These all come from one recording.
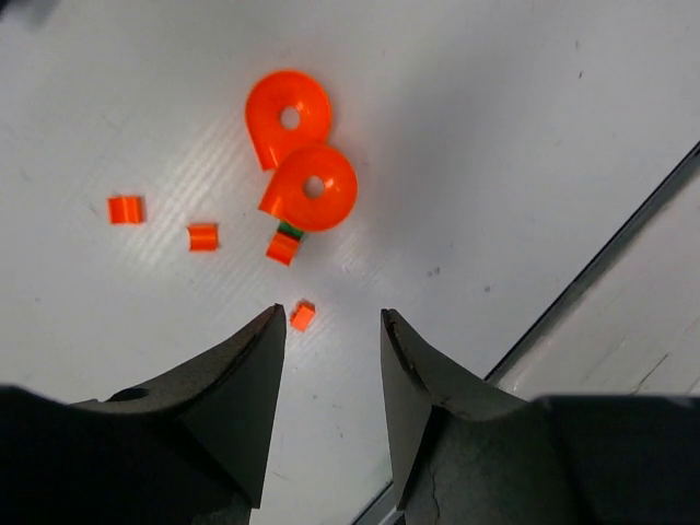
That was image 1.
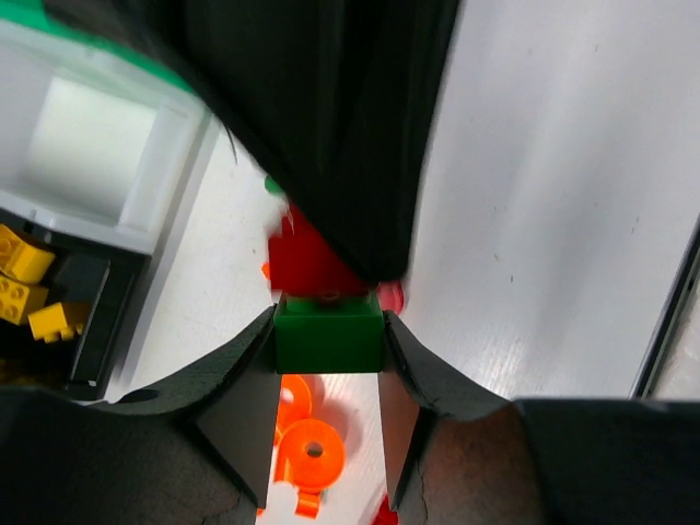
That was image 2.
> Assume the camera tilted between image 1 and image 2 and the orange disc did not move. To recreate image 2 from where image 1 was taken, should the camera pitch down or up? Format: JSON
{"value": "up"}
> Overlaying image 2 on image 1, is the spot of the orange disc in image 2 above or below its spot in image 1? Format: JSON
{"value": "below"}
